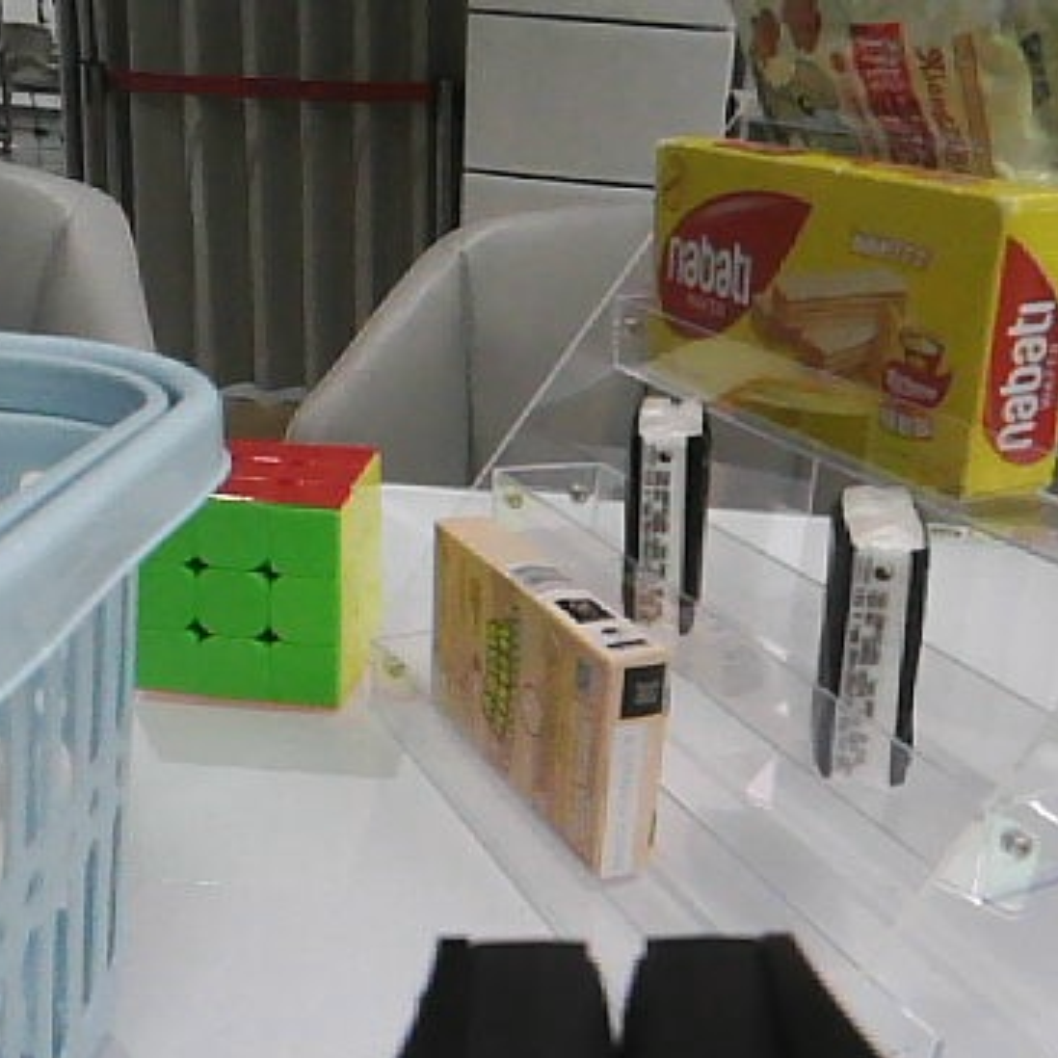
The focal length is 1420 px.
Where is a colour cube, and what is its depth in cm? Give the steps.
Position in the image: (258, 568)
Edges: (260, 443), (260, 700)
Size in the image = 700 - 443 = 257 px
Actual size: about 11.4 cm
Distance = focal length * actual size / size in the image = 1420 * 11.4 / 257 = 63.0 cm
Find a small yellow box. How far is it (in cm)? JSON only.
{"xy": [547, 680], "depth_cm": 50.0}
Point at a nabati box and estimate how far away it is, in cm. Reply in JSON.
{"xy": [877, 276], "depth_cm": 45.4}
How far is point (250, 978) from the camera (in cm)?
43.7
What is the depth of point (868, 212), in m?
0.453
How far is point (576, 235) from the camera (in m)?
1.093
